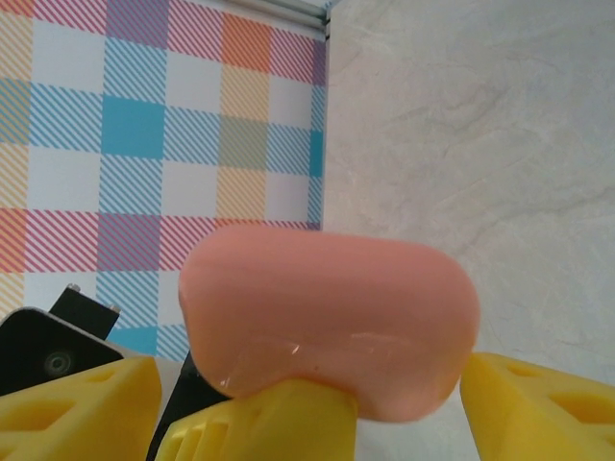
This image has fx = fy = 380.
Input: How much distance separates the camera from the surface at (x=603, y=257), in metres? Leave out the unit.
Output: 0.273
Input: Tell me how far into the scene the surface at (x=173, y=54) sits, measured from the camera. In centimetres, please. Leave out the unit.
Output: 59.6
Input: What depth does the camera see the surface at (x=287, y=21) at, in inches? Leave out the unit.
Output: 26.9
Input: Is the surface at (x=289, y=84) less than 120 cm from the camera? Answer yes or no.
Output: yes
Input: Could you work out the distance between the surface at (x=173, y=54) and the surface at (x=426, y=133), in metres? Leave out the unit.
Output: 0.420
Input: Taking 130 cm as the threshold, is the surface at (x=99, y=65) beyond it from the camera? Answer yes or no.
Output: no
